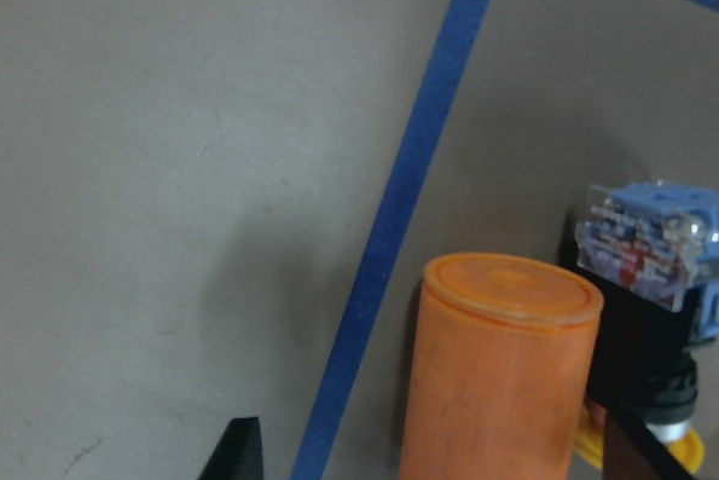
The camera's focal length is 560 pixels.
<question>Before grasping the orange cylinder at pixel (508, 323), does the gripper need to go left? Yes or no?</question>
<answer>No.</answer>
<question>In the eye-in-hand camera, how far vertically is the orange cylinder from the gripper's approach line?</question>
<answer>0.039 m up.</answer>
